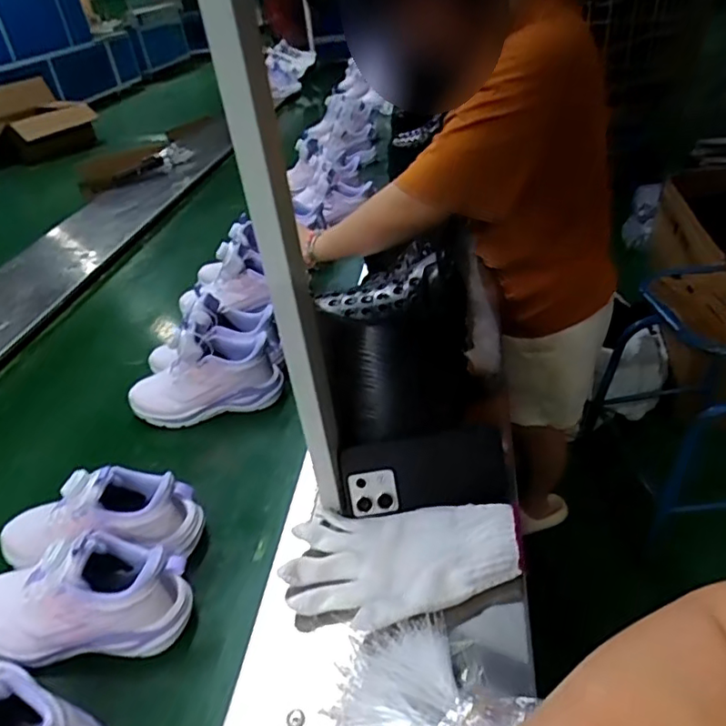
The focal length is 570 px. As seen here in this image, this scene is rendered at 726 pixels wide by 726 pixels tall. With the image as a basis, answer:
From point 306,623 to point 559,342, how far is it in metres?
0.67

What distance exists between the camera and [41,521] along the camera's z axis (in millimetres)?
597

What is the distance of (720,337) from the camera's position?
1215 millimetres

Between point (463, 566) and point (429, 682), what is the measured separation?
100 millimetres

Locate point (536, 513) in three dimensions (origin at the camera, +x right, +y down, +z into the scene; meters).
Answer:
(0.441, 0.383, 1.442)

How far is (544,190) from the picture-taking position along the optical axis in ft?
2.67

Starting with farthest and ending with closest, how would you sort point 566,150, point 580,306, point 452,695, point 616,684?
point 580,306 > point 566,150 > point 452,695 > point 616,684

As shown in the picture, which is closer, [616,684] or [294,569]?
[616,684]

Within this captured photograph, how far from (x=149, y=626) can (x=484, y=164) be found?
65.9cm

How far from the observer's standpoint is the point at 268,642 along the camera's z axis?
0.51 meters

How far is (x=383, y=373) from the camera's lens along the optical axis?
1.844 ft

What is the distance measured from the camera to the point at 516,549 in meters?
0.49

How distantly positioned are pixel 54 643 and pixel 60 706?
3.20 inches

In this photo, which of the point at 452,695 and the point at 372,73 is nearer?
the point at 452,695

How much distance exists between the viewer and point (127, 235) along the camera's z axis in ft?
4.51

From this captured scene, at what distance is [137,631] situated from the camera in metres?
0.50

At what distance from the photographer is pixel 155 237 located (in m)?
1.36

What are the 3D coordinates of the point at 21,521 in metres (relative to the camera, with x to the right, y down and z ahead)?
(-0.363, 0.168, 0.602)

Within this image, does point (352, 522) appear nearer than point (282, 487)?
Yes

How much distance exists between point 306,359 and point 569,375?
0.69 m

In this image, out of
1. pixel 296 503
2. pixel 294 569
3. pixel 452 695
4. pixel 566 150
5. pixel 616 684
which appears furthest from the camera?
pixel 566 150

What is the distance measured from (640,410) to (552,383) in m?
0.62

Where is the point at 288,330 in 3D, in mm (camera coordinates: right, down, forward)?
(-60, -26, 456)
